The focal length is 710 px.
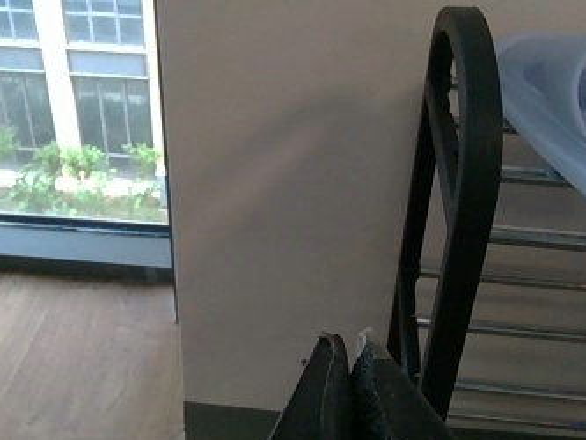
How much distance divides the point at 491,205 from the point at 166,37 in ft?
0.923

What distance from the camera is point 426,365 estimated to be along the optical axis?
0.373m

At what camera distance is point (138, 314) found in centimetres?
98.3

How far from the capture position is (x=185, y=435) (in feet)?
2.439

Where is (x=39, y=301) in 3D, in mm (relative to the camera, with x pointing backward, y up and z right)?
(-996, -116, -361)

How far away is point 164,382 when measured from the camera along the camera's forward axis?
880 mm

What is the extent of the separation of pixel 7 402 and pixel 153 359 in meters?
0.182

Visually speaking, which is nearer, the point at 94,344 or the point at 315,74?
the point at 315,74

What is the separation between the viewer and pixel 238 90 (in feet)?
1.679

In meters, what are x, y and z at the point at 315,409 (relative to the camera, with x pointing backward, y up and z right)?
(-0.080, -0.021, 0.003)

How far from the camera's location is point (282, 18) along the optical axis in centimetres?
48.0

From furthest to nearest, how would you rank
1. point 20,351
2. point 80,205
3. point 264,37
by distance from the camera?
point 80,205 → point 20,351 → point 264,37

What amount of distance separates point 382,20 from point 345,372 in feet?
1.379

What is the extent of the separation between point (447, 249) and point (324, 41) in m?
0.212

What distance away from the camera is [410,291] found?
532mm

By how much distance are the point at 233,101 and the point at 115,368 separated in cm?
50.4

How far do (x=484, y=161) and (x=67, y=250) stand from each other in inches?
34.20

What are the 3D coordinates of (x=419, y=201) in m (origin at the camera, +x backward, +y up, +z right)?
(-0.505, 0.013, 0.091)

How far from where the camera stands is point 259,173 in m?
0.550

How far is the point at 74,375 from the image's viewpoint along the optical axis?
88.2 cm

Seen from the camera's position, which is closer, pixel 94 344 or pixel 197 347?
pixel 197 347

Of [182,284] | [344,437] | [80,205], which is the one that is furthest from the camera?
[80,205]

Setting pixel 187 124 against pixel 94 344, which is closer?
pixel 187 124
